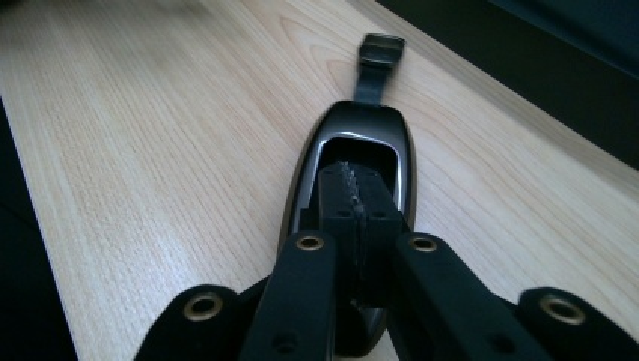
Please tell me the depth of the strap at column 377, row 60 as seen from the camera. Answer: The depth is 5.3 inches.
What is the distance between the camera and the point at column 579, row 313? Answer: Looks like 2.1 inches.
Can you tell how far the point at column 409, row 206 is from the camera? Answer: Close to 3.6 inches.
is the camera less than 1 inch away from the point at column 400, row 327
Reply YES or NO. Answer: NO.
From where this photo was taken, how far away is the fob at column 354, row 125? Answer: Roughly 4.0 inches from the viewpoint.
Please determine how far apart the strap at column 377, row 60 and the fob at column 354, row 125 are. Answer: Roughly 1.8 inches in a straight line.
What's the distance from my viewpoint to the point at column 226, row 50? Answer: It's roughly 6.6 inches from the lens.
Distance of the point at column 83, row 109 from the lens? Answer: I'd estimate 5.8 inches.
